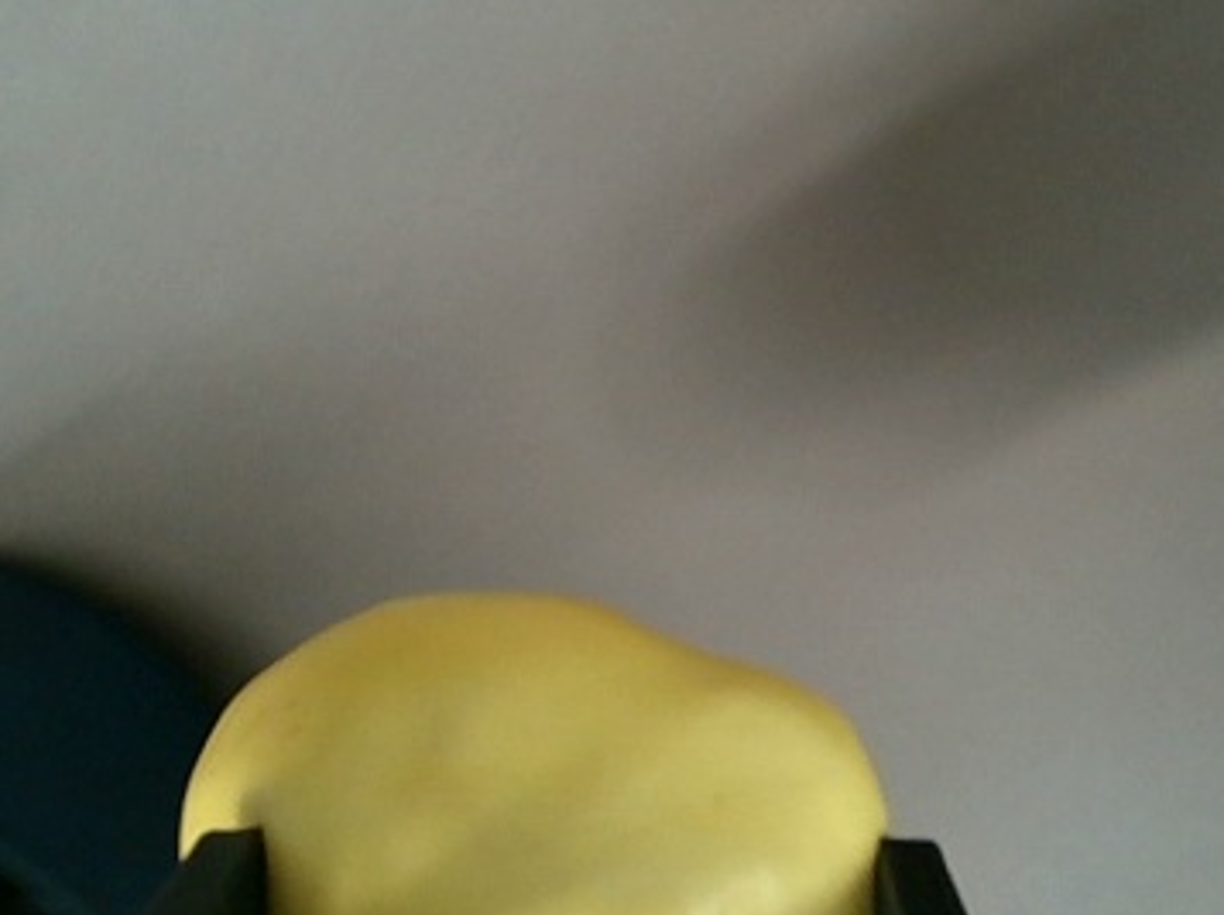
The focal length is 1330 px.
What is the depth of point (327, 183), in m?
0.291
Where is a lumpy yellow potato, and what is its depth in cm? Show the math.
Location: (570, 841)
Edge pixels: (270, 885), (870, 902)
Size in the image = √((870 - 270)² + (902 - 885)²) = 600 px
Real size ≈ 6.6 cm
Distance = focal length × real size / size in the image = 1330 × 6.6 / 600 = 14.6 cm
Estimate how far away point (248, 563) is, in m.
0.348
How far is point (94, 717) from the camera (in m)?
0.344
